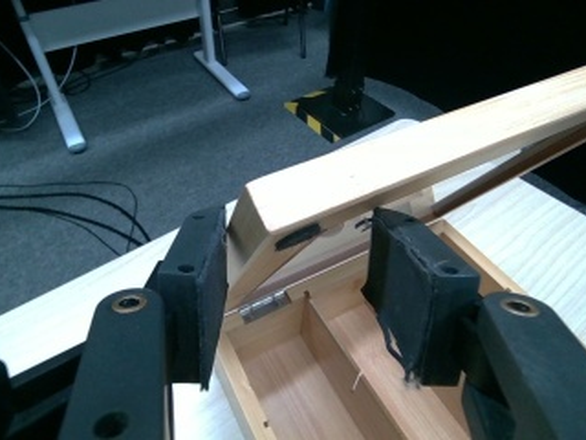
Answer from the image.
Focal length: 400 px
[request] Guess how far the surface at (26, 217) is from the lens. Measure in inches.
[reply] 51.1
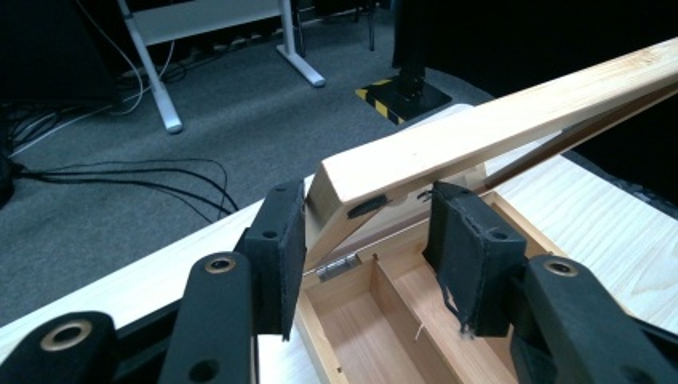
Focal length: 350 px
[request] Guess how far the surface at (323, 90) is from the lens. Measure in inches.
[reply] 73.8
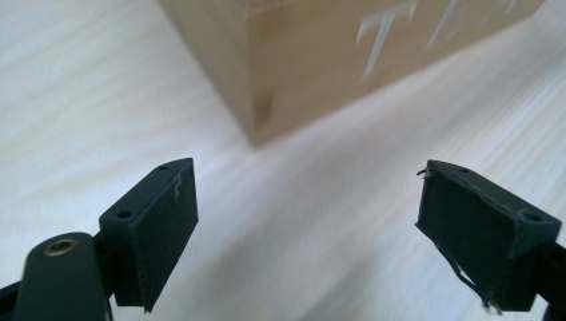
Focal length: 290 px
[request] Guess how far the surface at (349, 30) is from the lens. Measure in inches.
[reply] 4.5
